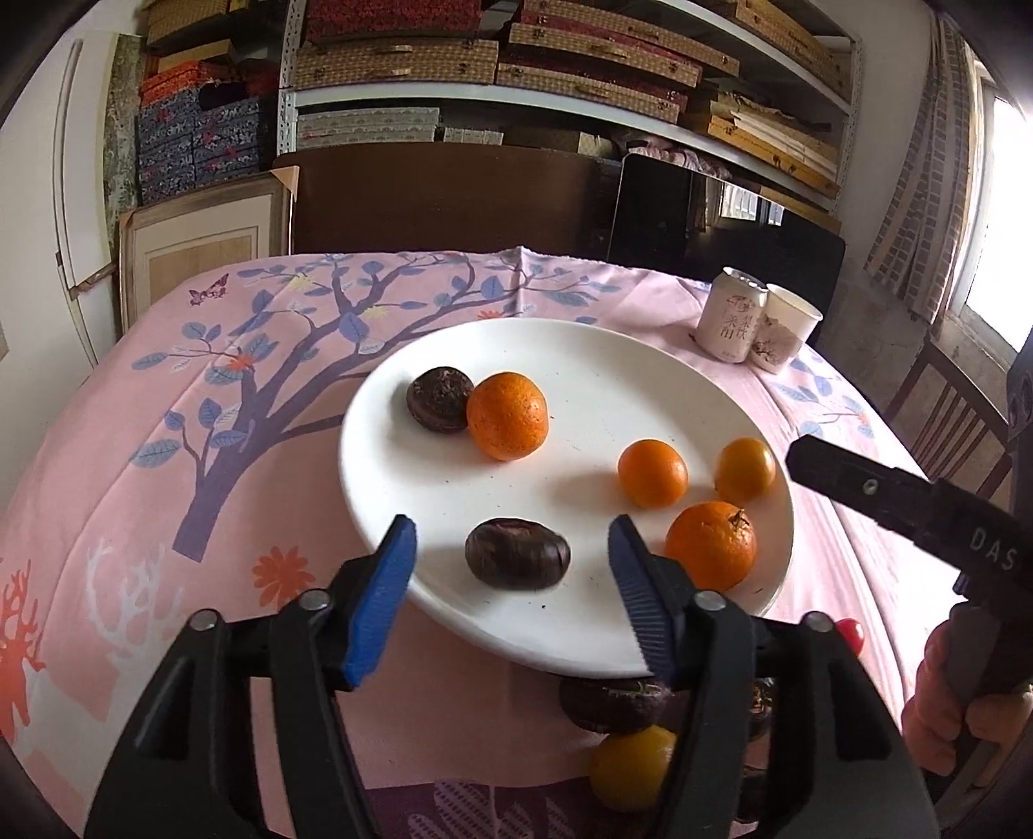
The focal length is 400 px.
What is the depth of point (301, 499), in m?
0.19
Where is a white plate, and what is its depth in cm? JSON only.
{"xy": [611, 388], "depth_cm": 28.7}
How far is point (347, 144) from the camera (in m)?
0.78
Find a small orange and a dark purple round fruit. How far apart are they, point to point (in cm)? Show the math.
Small orange: pixel (711, 540), depth: about 15.0 cm
Dark purple round fruit: pixel (436, 397), depth: about 22.1 cm
Gap across the image: about 14.4 cm
Depth gap = 22.1 - 15.0 = 7.1 cm
Straight-line distance = sqrt(gap across the image^2 + depth gap^2) = sqrt(14.4^2 + 7.1^2) = 16.1 cm
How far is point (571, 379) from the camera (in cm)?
28.8
